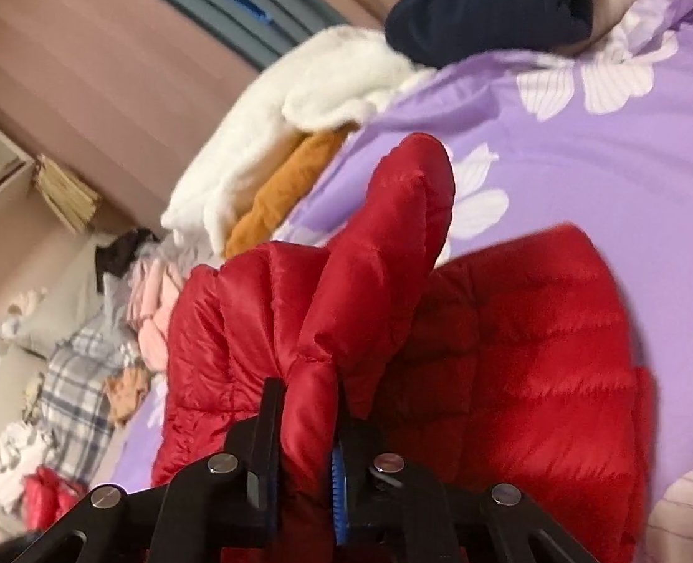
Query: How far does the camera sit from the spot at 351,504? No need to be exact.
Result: 7 centimetres
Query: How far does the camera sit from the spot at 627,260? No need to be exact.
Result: 18 centimetres
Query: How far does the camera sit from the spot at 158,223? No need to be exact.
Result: 154 centimetres
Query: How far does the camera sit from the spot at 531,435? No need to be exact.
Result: 12 centimetres
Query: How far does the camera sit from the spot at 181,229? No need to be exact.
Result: 67 centimetres
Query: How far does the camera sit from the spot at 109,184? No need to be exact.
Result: 141 centimetres
